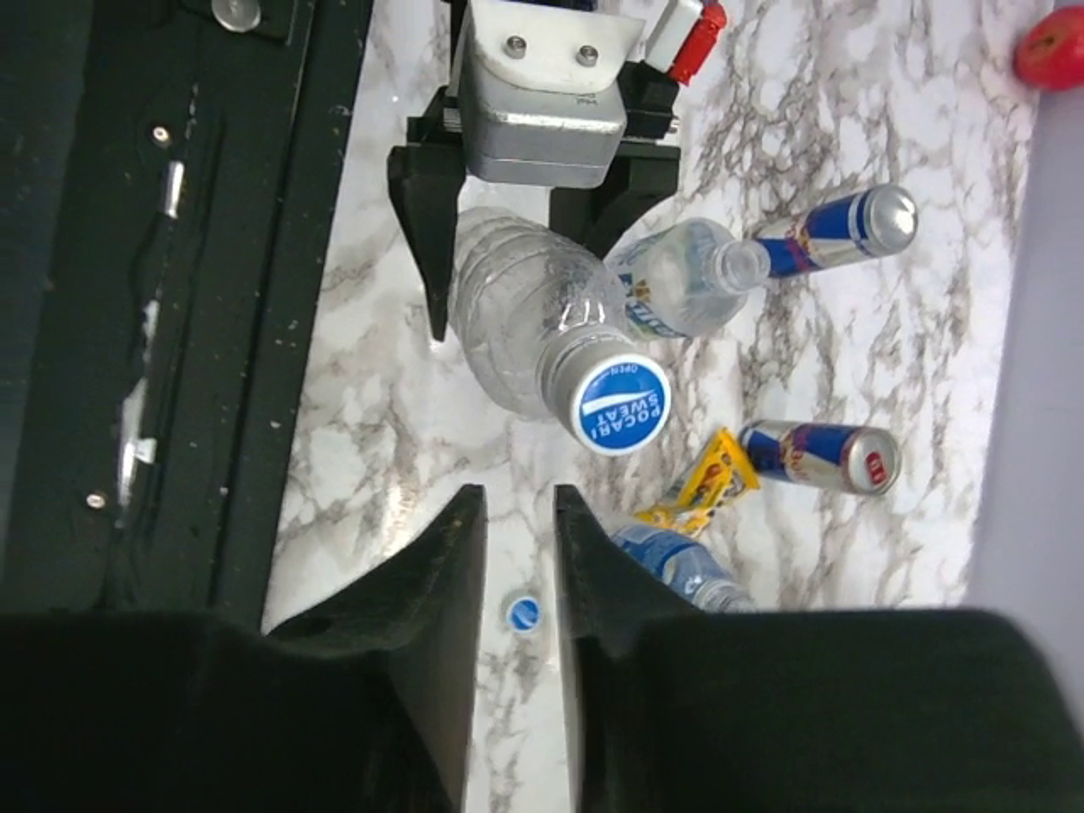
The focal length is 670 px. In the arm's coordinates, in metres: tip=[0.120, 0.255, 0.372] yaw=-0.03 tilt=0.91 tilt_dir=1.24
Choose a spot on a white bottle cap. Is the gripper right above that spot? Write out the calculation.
White bottle cap: at (603, 388)
Spot straight below the gripper: (359, 429)
Offset right in the image ≈ 0.028 m
Offset up in the image ≈ 0.025 m
Image right, in the arm's axes = (cos(yaw), sin(yaw)) = (cos(-0.03), sin(-0.03)) = (1.000, -0.030)
Image up, in the arm's axes = (-sin(yaw), cos(yaw)) = (0.030, 1.000)
Move = offset right × image right + offset up × image up = 0.028 × (1.000, -0.030) + 0.025 × (0.030, 1.000) = (0.029, 0.024) m
New position = tip + move = (0.120, 0.255) + (0.029, 0.024) = (0.149, 0.279) m
Distance to move = √(0.029² + 0.024²) = 0.038 m
Lined up (within 0.02 m)? 0.038 ≥ 0.02, so no
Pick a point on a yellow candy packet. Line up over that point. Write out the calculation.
Yellow candy packet: at (720, 475)
Spot straight below the gripper: (359, 429)
Offset right in the image ≈ 0.292 m
Offset up in the image ≈ -0.044 m
Image right, in the arm's axes = (cos(yaw), sin(yaw)) = (cos(-0.03), sin(-0.03)) = (1.000, -0.030)
Image up, in the arm's axes = (-sin(yaw), cos(yaw)) = (0.030, 1.000)
Move = offset right × image right + offset up × image up = 0.292 × (1.000, -0.030) + (-0.044) × (0.030, 1.000) = (0.291, -0.053) m
New position = tip + move = (0.120, 0.255) + (0.291, -0.053) = (0.411, 0.202) m
Distance to move = √(0.291² + (-0.053)²) = 0.296 m
Lined up already (within 0.02 m)? 0.296 ≥ 0.02, so no
